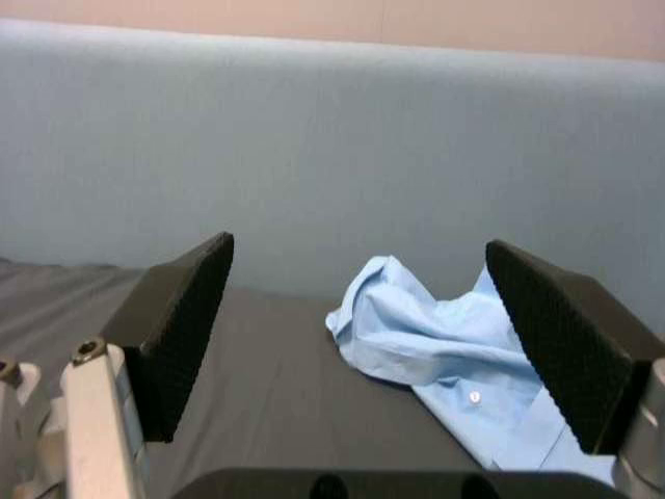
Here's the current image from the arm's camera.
> Which is closest to the camera between the point at (358, 76) and the shirt at (436, 342)?
The shirt at (436, 342).
> distance camera the point at (331, 333)
[millimeters]
Approx. 519 millimetres.
> How far back from the lens is the point at (538, 101), in millimeters?
Approx. 591 millimetres.
> depth from camera for the point at (349, 101)
[millimeters]
Approx. 613 millimetres.
> What's the distance from my viewpoint to the point at (525, 188), in millimeters?
Approx. 630 millimetres.
